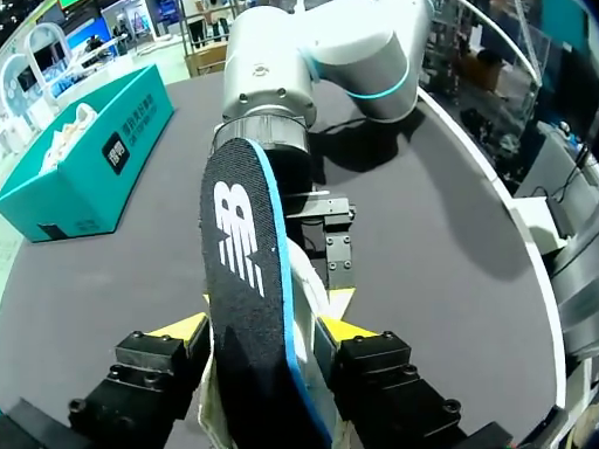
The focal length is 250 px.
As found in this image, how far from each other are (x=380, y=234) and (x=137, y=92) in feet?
1.556

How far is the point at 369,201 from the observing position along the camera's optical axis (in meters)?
0.307

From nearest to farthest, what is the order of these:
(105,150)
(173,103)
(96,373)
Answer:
(96,373), (105,150), (173,103)

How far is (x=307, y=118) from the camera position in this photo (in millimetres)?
229

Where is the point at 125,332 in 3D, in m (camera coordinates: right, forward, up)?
(-0.194, 0.211, -0.124)

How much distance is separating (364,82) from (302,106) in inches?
3.46

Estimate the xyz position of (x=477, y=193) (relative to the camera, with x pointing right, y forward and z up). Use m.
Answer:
(0.282, 0.313, 0.049)

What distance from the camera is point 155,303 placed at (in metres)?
0.234

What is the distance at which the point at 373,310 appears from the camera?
22.6cm

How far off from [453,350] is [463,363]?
0.069 feet

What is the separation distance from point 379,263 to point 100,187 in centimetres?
38.1

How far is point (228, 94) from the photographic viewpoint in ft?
0.688

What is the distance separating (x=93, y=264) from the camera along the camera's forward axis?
263mm

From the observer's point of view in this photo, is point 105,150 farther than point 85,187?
Yes

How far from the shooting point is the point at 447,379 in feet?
0.575

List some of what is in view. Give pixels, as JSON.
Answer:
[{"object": "insole", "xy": [245, 287]}]

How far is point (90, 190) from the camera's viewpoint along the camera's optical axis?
247 millimetres

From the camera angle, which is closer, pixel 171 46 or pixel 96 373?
pixel 96 373
